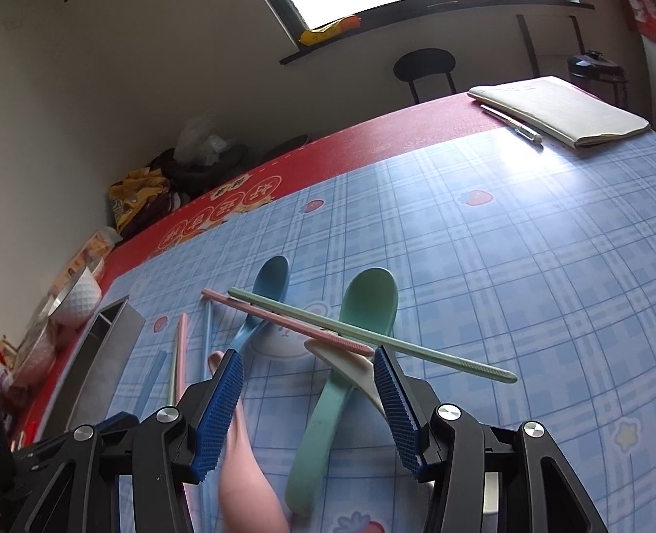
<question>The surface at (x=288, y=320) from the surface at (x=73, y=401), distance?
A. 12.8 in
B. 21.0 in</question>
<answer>A.</answer>
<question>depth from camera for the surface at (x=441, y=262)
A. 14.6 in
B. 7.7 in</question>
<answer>B.</answer>
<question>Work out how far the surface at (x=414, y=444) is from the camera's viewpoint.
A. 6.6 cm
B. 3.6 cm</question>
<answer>A.</answer>
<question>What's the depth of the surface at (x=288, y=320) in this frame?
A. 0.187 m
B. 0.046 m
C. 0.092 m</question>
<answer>A.</answer>
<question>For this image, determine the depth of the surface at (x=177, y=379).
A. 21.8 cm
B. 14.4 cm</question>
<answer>A.</answer>
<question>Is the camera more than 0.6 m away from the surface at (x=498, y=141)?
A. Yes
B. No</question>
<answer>B.</answer>
